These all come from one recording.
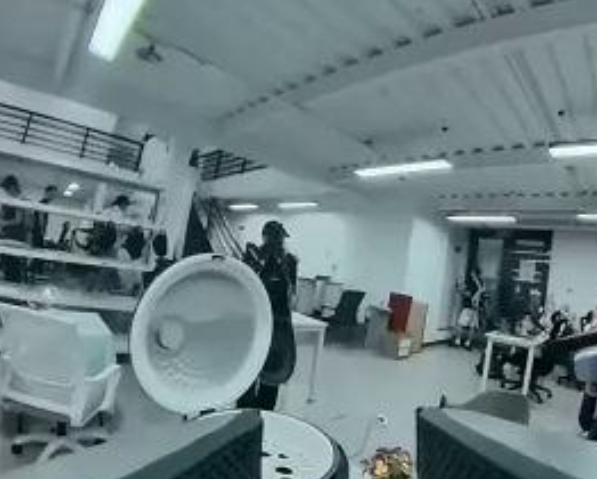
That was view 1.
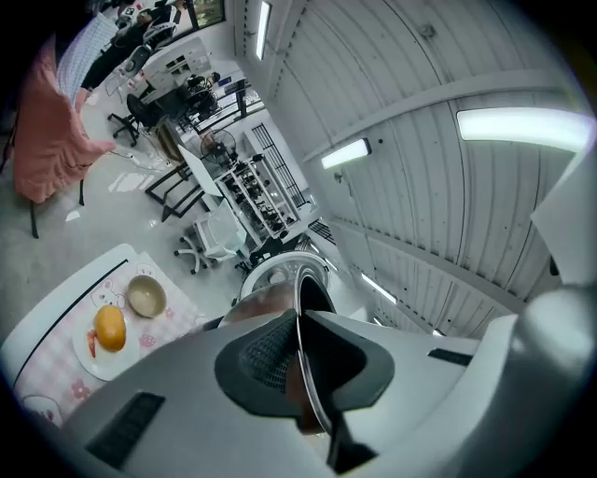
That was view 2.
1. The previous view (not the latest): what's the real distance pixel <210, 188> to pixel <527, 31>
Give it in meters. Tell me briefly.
Best guess: 5.45 m.
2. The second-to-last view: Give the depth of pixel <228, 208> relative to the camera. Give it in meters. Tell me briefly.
Estimated at 6.18 m.
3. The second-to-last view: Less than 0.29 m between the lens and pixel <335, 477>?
no
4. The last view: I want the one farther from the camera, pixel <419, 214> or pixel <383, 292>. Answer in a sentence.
Pixel <383, 292> is further away.
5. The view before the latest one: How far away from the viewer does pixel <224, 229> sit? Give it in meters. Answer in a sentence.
It's about 6.12 m away.
